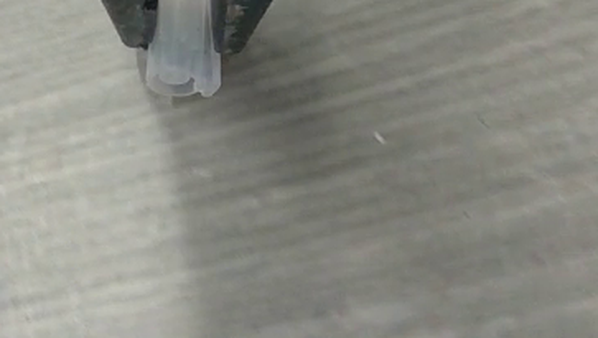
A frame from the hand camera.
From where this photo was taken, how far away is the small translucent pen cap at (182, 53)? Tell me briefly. 138 mm or so.
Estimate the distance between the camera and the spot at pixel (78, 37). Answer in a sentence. Its depth is about 151 mm.
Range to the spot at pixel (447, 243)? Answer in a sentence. Its depth is about 131 mm.
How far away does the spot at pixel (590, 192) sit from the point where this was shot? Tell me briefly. Approximately 133 mm.
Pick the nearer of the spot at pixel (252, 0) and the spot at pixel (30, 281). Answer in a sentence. It looks like the spot at pixel (252, 0) is nearer.
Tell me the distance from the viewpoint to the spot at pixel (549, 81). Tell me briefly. Around 140 mm.
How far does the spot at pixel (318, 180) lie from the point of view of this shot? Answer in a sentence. That's 136 mm.
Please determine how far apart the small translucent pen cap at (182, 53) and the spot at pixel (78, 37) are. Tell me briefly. Estimated: 29 mm.
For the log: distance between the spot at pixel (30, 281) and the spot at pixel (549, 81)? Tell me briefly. Close to 105 mm.
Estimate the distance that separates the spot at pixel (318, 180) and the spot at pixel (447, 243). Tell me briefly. About 25 mm apart.
